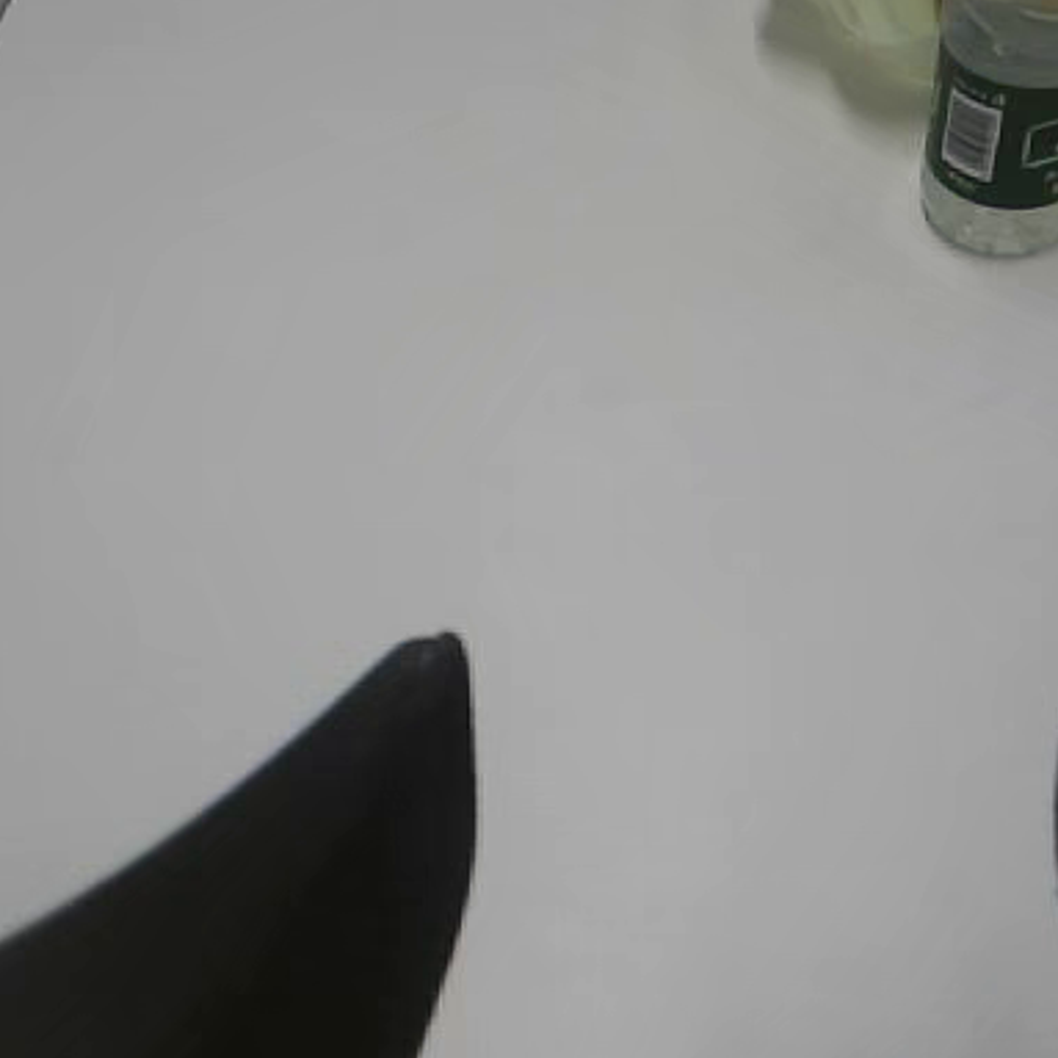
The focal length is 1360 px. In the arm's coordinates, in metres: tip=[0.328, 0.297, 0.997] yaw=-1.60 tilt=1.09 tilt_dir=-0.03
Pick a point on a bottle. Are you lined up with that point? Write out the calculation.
Bottle: pixel (1037, 4)
Spot straight below the gripper: below the picture
Gap right in the picture ≈ 0.087 m
Gap up in the picture ≈ 0.307 m
Picture right, in the arm's axes = (cos(yaw), sin(yaw)) = (cos(-1.60), sin(-1.60)) = (-0.029, -1.000)
Picture up, in the arm's axes = (-sin(yaw), cos(yaw)) = (1.000, -0.029)
Move = gap right * picture right + gap up * picture up = 0.087 * (-0.029, -1.000) + 0.307 * (1.000, -0.029) = (0.304, -0.096) m
Goal = tip + move = (0.328, 0.297) + (0.304, -0.096) = (0.632, 0.201) m
Distance to move = sqrt(0.304^2 + (-0.096)^2) = 0.319 m
Lined up (within 0.02 m)? 0.319 >= 0.02, so no
